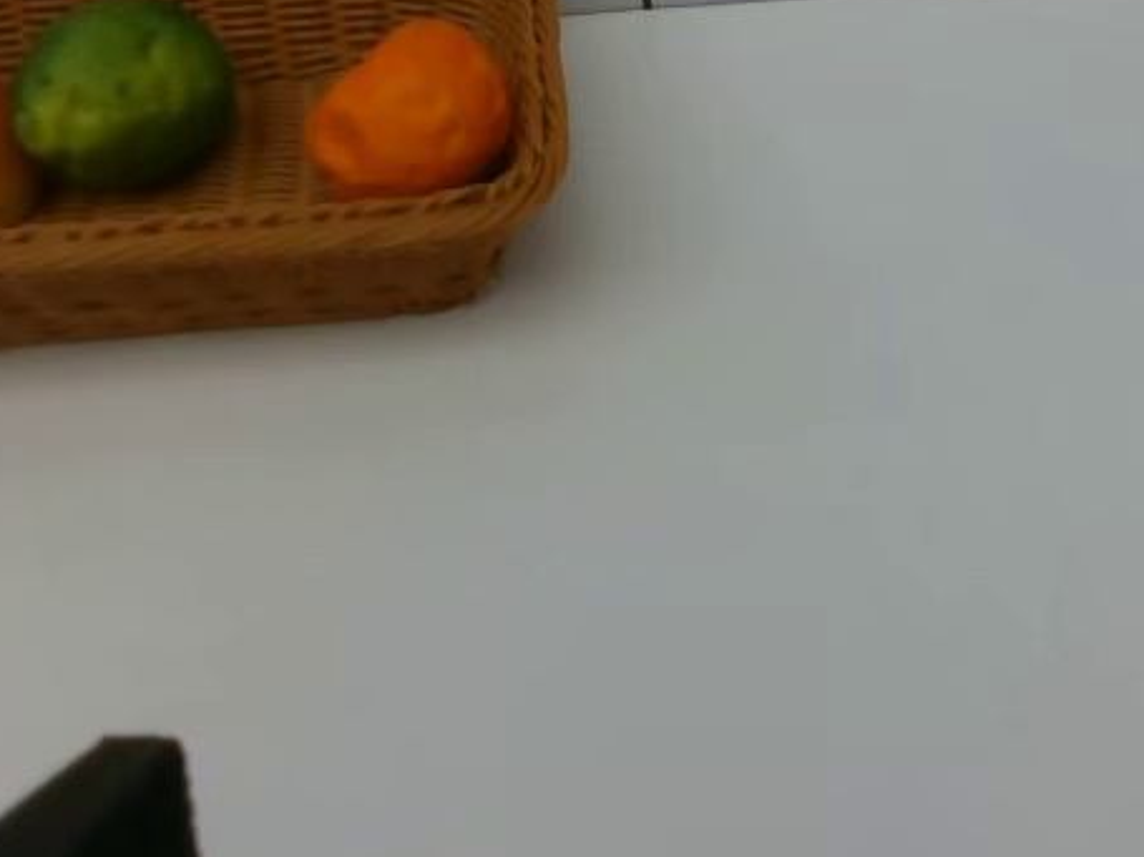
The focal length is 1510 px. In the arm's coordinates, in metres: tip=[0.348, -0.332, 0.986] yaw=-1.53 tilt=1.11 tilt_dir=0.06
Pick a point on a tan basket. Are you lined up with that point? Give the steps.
Tan basket: pixel (217, 255)
Spot straight below the gripper: below the picture
Error right in the picture ≈ -0.156 m
Error up in the picture ≈ 0.304 m
Picture right, in the arm's axes = (cos(yaw), sin(yaw)) = (cos(-1.53), sin(-1.53)) = (0.041, -0.999)
Picture up, in the arm's axes = (-sin(yaw), cos(yaw)) = (0.999, 0.041)
Move = error right × picture right + error up × picture up = -0.156 × (0.041, -0.999) + 0.304 × (0.999, 0.041) = (0.297, 0.168) m
Target = tip + move = (0.348, -0.332) + (0.297, 0.168) = (0.645, -0.164) m
Length of the move = √(0.297² + 0.168²) = 0.341 m
Lined up (within 0.02 m)? 0.341 ≥ 0.02, so no
